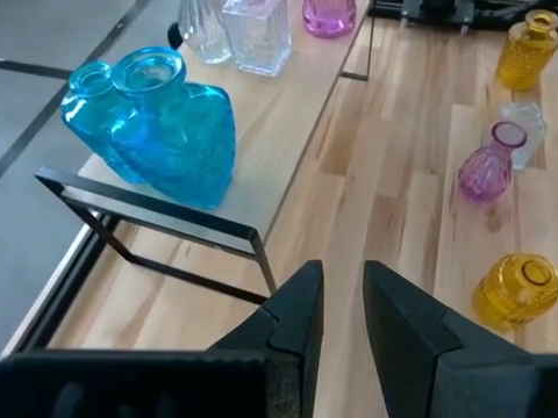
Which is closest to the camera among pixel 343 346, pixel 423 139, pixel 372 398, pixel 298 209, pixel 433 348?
pixel 433 348

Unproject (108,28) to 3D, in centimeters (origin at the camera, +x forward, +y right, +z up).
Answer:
(229.5, -99.0, 105.8)

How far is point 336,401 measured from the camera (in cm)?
36.9

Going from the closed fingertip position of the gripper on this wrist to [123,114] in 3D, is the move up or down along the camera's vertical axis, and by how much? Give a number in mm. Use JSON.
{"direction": "up", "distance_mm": 83}

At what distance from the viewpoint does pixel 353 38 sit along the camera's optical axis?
0.441 metres

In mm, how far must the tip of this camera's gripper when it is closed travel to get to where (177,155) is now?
188

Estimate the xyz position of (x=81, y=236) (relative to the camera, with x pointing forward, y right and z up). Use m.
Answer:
(0.499, -0.248, -0.035)

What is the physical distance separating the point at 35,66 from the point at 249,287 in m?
2.296

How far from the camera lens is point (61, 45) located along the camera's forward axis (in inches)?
88.18

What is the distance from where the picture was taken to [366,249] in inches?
17.75

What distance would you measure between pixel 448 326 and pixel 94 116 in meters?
0.291

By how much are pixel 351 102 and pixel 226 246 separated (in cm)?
37.4

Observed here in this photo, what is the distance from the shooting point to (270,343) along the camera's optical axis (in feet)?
0.199

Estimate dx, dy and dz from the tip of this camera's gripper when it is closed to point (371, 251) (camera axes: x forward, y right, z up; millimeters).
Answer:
(341, 92, -32)

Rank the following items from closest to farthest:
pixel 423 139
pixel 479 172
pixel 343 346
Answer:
pixel 343 346 → pixel 479 172 → pixel 423 139

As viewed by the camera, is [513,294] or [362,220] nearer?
[513,294]

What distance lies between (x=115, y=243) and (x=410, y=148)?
1.322ft

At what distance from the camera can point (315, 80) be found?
40.5cm

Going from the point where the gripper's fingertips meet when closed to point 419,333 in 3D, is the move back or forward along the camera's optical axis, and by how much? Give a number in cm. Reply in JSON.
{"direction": "back", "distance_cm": 4.5}

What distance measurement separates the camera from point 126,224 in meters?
0.511

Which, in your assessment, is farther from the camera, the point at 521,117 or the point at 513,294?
the point at 521,117

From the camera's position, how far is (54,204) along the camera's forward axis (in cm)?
162.7

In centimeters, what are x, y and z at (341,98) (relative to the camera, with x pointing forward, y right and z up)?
(59.3, 10.0, 17.6)

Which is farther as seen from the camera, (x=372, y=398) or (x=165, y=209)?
(x=372, y=398)

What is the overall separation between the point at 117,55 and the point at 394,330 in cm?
242.0

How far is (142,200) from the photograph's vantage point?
0.303 meters

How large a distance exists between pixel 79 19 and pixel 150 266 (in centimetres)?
248.1
